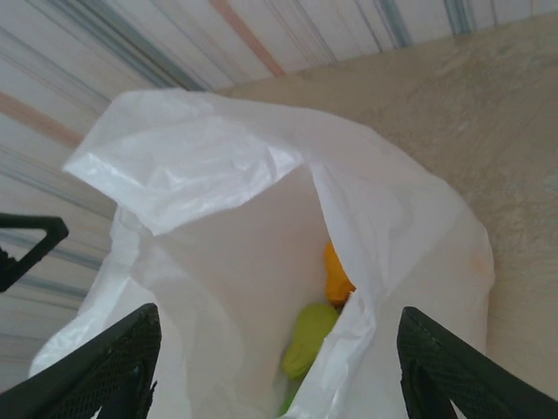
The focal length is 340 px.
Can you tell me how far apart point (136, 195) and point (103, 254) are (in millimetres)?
665

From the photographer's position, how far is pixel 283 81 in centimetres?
69.3

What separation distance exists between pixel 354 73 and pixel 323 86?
6.1 cm

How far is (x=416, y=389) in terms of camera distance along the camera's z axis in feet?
0.271

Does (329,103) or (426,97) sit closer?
(426,97)

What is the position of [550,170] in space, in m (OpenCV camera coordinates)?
(0.277, -0.037, 0.344)

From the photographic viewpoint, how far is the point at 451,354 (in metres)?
0.069

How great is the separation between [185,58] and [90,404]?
82.7cm

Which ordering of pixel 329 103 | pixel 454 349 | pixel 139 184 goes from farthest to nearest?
pixel 329 103
pixel 139 184
pixel 454 349

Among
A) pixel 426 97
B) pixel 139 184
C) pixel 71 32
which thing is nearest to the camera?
pixel 139 184

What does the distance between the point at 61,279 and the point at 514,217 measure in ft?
2.661

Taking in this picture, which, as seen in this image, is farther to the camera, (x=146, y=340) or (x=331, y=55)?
(x=331, y=55)

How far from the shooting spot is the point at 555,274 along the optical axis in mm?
309

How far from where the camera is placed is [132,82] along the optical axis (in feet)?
2.562

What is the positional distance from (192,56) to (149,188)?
0.657 meters

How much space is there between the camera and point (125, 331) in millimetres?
75

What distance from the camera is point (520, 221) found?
1.123 ft

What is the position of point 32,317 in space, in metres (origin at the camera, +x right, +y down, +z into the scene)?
(-0.501, 0.225, 0.697)

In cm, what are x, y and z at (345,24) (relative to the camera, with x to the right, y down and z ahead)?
(10.7, -28.5, 53.1)

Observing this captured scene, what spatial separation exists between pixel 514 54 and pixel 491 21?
6.4cm

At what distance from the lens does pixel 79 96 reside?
2.328ft

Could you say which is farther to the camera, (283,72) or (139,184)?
(283,72)

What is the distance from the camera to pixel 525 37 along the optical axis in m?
0.418
